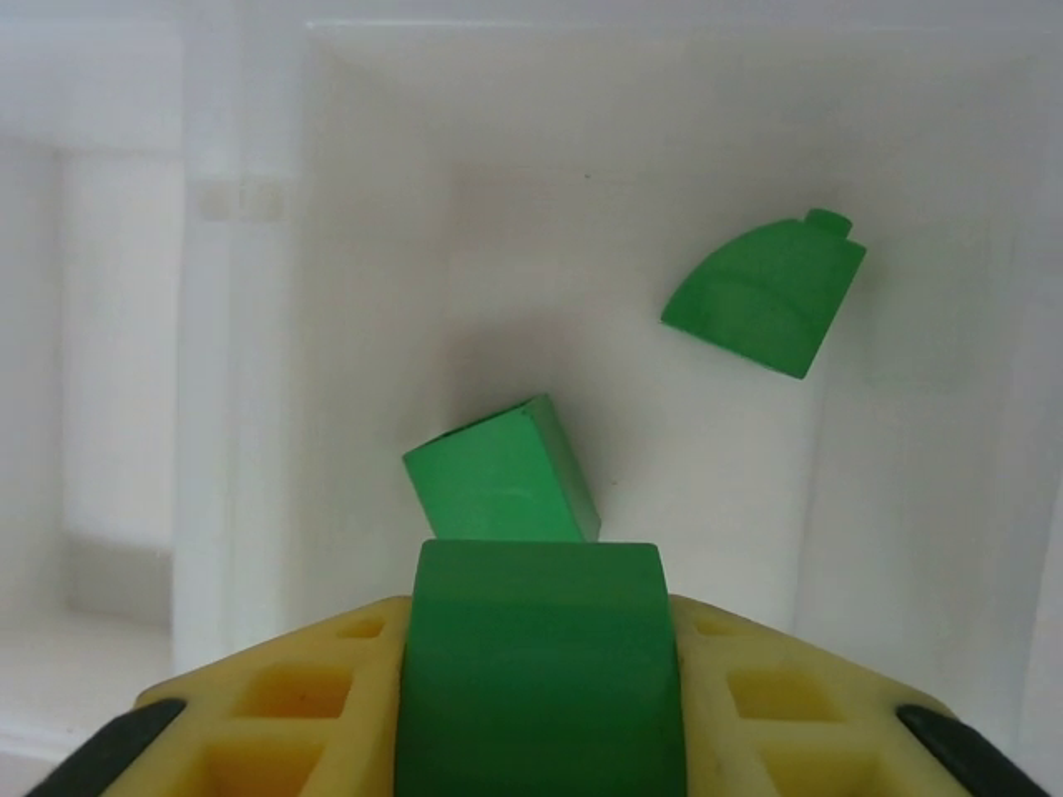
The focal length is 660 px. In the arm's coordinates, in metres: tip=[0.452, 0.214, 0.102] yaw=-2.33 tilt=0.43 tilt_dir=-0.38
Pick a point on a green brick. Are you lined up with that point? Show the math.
Green brick: at (535, 664)
Where the gripper would land: (537, 631)
Gap right in the picture ≈ 0.003 m
Gap up in the picture ≈ 0.006 m (measured in the arm's xy plane; from this camera angle, the point appears below the landing spot)
Picture right, in the arm's axes = (cos(yaw), sin(yaw)) = (cos(-2.33), sin(-2.33)) = (-0.688, -0.725)
Picture up, in the arm's axes = (-sin(yaw), cos(yaw)) = (0.725, -0.688)
Move = gap right · picture right + gap up · picture up = 0.003 · (-0.688, -0.725) + 0.006 · (0.725, -0.688) = (0.002, -0.006) m
Target = tip + move = (0.452, 0.214) + (0.002, -0.006) = (0.454, 0.208) m
Distance to move = √(0.002² + (-0.006)²) = 0.006 m
Lined up (within 0.02 m)? 0.006 < 0.02, so yes
